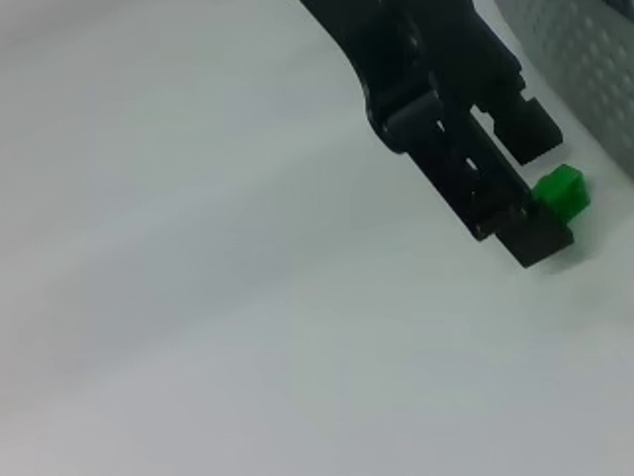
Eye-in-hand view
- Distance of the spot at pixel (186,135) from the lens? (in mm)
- around 535 millimeters
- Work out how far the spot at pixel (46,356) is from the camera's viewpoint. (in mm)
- around 465 millimeters
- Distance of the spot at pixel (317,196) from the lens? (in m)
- around 0.474 meters
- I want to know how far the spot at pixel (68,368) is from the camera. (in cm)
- around 45.6 centimeters
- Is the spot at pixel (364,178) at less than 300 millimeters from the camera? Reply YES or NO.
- NO
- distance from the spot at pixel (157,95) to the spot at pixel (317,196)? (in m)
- around 0.129 meters
